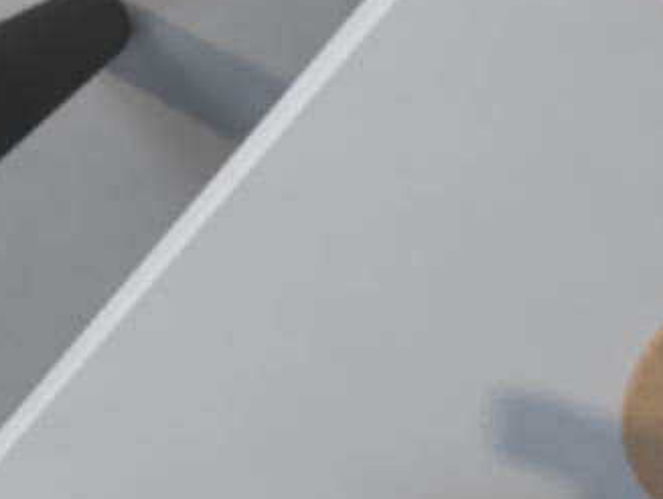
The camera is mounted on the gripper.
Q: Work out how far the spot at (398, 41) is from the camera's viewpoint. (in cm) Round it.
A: 20 centimeters
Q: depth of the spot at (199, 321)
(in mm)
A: 231 millimeters
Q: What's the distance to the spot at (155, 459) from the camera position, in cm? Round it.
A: 25 centimeters
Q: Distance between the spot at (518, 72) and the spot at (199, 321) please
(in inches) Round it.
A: 4 inches
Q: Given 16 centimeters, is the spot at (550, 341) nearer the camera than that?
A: no
